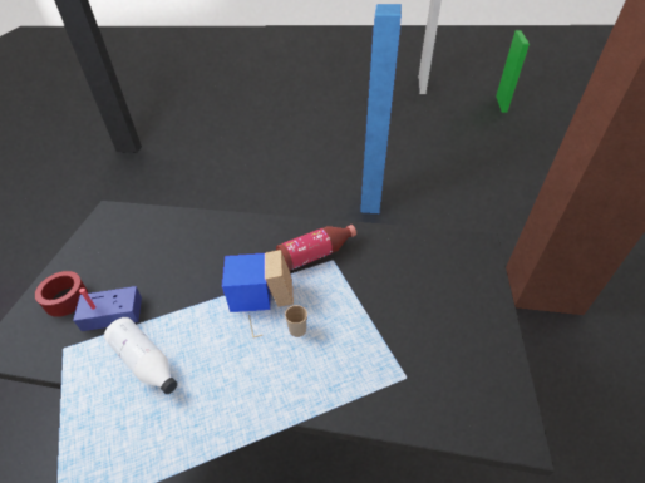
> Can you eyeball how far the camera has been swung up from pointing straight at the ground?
45°.
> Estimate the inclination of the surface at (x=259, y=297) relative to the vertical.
0°.
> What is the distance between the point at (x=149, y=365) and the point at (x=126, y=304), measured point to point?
19.7 cm.
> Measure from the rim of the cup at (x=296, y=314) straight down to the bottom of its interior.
5.5 cm.
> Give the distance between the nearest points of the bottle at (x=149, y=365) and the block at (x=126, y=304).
2.0 cm.
